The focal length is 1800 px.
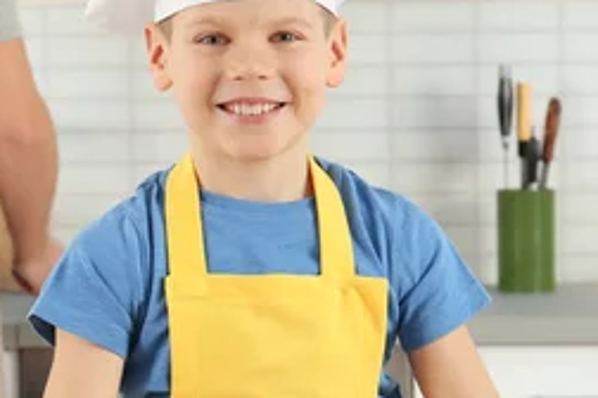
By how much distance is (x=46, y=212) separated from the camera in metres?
2.41

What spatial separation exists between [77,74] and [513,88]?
2.45 ft

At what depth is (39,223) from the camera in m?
2.42

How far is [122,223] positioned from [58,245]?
1025 millimetres

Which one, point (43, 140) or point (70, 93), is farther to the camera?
point (70, 93)

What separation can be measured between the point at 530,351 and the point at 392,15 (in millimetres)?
749

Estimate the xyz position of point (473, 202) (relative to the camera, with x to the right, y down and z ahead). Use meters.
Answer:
(0.30, 0.01, 3.10)

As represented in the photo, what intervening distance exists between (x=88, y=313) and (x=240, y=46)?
9.9 inches

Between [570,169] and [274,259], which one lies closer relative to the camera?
[274,259]

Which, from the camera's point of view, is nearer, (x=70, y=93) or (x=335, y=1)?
(x=335, y=1)

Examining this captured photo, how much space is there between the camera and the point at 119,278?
150 cm

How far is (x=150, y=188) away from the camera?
157 centimetres

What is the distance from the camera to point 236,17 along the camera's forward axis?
1471 mm

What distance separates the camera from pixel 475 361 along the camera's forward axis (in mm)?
1584

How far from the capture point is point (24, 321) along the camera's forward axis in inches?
101

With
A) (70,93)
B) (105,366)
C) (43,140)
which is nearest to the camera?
(105,366)

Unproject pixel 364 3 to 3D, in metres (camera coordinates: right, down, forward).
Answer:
(0.11, -0.33, 3.09)

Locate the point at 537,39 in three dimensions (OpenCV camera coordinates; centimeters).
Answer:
(41, -27, 310)

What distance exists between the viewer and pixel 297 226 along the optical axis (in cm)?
156

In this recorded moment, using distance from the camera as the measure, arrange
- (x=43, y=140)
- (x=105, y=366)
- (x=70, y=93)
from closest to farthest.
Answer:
(x=105, y=366)
(x=43, y=140)
(x=70, y=93)

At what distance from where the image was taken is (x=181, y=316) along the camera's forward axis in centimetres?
148

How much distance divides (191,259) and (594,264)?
1710 mm

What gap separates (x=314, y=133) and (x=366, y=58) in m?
0.16
